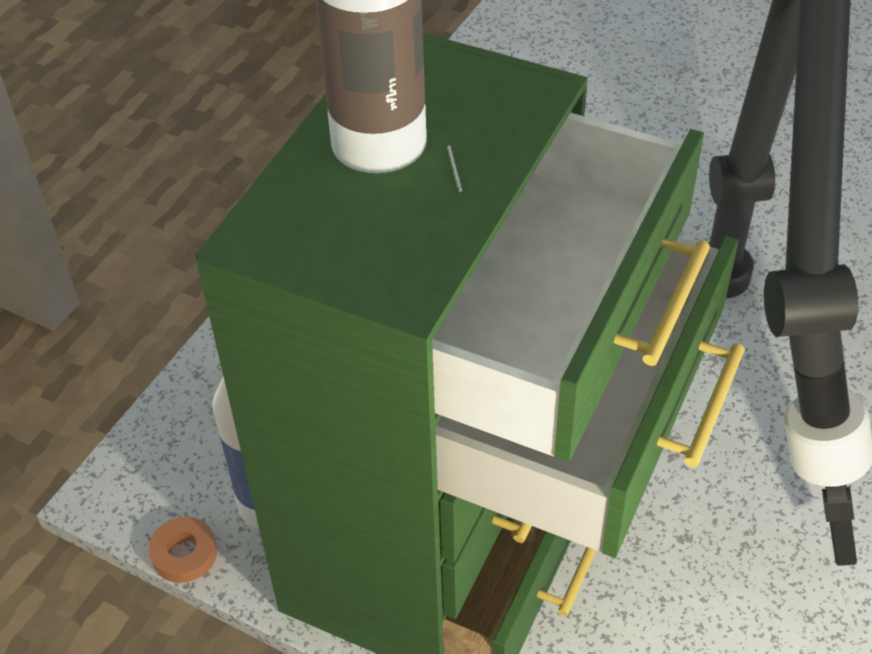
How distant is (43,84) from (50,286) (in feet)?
2.57

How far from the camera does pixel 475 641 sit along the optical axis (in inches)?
48.70

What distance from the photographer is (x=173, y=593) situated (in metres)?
1.40

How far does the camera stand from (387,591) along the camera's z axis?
3.958 ft

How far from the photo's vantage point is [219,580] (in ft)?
4.53

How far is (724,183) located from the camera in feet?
4.89

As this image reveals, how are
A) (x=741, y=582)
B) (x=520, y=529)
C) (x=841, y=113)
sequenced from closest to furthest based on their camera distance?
(x=841, y=113)
(x=520, y=529)
(x=741, y=582)

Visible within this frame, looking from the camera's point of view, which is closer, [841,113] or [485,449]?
[485,449]

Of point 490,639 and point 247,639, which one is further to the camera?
point 247,639

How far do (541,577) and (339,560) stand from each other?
0.696 ft

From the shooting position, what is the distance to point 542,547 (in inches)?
50.39

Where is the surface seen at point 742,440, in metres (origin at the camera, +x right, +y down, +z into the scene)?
(0.353, 0.131, 1.485)

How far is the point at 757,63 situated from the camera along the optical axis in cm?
135.3

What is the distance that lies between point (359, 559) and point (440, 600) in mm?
83

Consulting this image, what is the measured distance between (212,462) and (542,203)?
56.2 cm

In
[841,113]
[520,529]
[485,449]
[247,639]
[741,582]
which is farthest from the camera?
[247,639]

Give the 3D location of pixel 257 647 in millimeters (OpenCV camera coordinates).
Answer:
(-292, 525, 2113)

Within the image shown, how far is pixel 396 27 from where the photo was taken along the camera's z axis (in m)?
0.91

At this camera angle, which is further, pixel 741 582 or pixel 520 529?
pixel 741 582

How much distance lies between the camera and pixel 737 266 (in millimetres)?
1605

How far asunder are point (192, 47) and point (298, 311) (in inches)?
93.39

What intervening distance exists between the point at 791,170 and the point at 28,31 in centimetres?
254.8

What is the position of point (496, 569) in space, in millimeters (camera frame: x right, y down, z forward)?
(65, 257, 1369)
